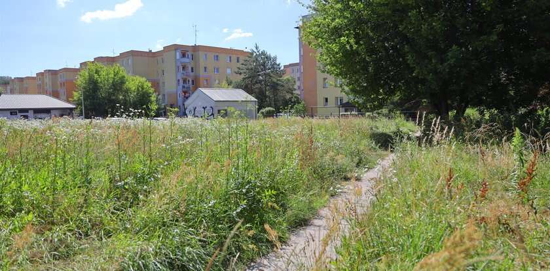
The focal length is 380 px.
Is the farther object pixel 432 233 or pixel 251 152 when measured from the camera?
pixel 251 152

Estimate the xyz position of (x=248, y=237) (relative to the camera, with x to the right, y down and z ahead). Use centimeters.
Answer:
(-28, 110, 404)

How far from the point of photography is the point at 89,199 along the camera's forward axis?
3.90 m

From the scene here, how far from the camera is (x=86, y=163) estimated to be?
4.75 meters

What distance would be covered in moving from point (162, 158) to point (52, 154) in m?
1.48

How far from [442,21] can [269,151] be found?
8.67 metres

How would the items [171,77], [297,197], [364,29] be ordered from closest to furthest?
1. [297,197]
2. [364,29]
3. [171,77]

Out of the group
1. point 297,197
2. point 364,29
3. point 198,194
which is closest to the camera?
point 198,194

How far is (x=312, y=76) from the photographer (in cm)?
5125

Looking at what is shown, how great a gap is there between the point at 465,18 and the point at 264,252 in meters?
11.4

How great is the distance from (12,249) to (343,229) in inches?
108

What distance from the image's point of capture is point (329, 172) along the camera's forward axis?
279 inches

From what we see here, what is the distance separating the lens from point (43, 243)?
3.25 m

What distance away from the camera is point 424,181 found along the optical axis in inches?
175

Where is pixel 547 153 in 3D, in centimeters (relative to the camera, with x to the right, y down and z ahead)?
(419, 28, 580)

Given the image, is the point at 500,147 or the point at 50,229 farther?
the point at 500,147

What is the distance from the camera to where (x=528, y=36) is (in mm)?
12438

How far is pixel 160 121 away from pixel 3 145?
433 cm

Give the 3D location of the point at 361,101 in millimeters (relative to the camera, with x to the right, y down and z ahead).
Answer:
(3939, -1573, 17250)

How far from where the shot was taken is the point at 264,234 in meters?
4.08

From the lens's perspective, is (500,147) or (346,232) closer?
(346,232)

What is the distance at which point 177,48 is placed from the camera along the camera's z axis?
230 ft

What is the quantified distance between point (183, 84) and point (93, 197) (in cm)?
6911
